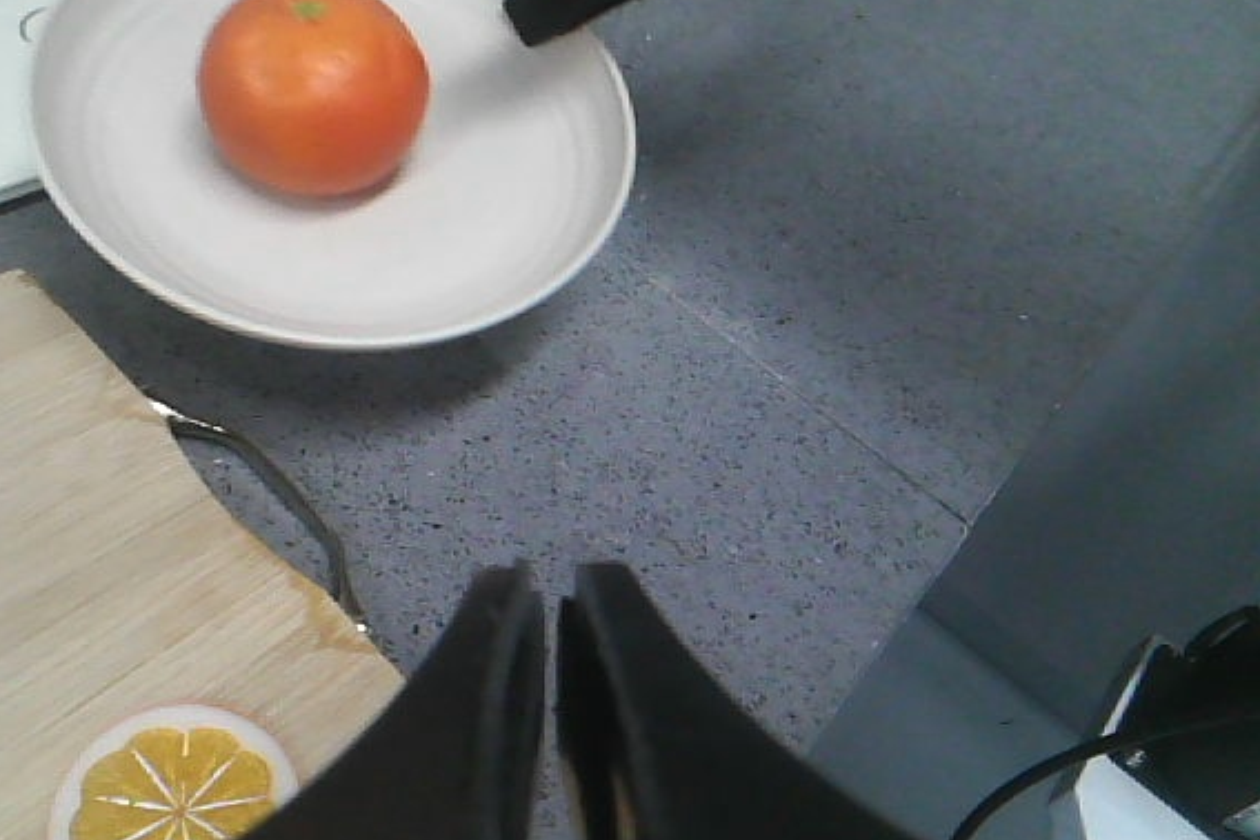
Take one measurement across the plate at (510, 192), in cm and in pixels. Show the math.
Actual span ~ 19.5 cm
Edges: (34, 123), (632, 123)
Span in the image = 632 - 34 = 598 px
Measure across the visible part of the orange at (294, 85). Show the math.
Actual span ~ 7.3 cm
Edges: (198, 85), (427, 85)
Span in the image = 427 - 198 = 229 px
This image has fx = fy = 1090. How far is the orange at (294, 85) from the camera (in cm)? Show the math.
Depth = focal length * actual span / span in the image = 1090 * 7.3 / 229 = 34.7 cm
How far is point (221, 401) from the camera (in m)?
0.376
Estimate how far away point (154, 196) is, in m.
0.360
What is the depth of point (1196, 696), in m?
0.492
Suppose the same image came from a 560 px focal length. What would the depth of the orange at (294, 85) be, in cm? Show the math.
Depth = focal length * actual span / span in the image = 560 * 7.3 / 229 = 17.9 cm
